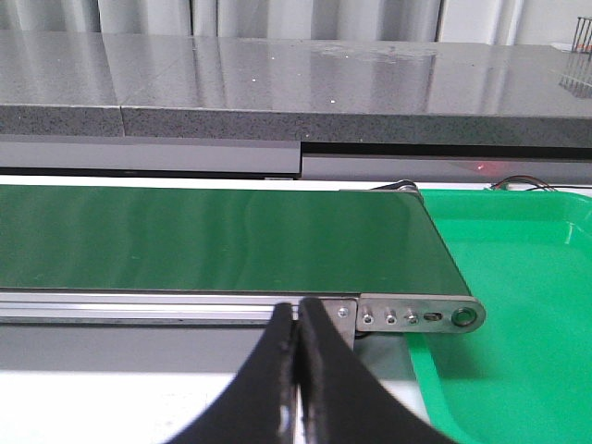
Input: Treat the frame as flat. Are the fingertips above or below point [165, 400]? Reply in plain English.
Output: In the frame, the fingertips are above point [165, 400].
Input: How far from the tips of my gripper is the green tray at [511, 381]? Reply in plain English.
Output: Right now, the green tray at [511, 381] is 10.4 inches from the gripper tips.
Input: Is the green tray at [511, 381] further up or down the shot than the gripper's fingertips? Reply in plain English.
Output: In the shot, the green tray at [511, 381] appears further down.
